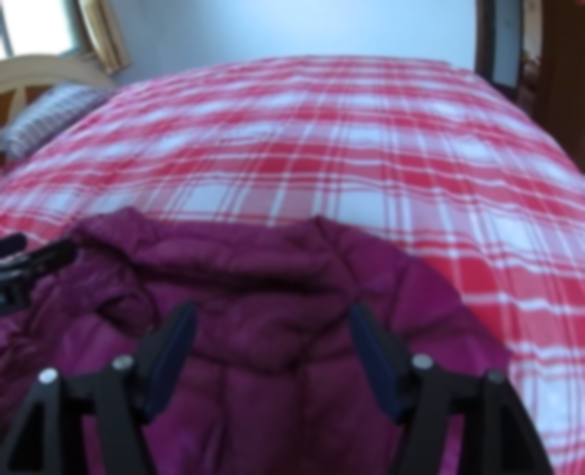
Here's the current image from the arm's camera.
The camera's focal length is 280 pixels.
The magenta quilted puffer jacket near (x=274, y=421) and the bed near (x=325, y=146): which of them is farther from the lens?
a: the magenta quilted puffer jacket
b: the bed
b
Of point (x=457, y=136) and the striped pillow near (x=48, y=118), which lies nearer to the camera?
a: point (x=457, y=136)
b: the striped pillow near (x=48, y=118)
a
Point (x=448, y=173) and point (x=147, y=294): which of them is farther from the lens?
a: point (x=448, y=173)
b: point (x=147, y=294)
a
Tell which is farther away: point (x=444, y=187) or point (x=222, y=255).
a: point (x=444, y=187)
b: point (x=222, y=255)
a
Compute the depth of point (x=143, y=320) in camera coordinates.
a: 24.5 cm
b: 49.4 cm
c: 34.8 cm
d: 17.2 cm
d
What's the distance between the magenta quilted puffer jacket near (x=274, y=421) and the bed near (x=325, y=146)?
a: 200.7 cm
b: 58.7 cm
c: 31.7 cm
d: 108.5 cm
c
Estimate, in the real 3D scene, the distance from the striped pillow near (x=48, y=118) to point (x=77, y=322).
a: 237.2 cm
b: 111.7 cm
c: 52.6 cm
b
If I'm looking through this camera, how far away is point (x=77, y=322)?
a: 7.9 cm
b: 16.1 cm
b
